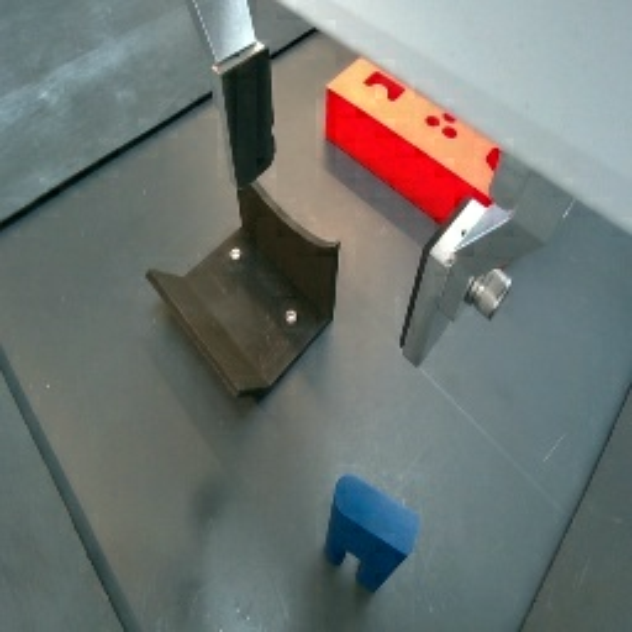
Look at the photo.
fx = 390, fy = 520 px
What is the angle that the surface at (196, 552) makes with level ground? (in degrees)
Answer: 0
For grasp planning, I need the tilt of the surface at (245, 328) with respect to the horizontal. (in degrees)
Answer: 2
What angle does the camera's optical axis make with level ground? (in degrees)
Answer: 55
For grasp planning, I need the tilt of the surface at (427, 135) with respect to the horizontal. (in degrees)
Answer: 0
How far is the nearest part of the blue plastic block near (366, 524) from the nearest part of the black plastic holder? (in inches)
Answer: 3.7
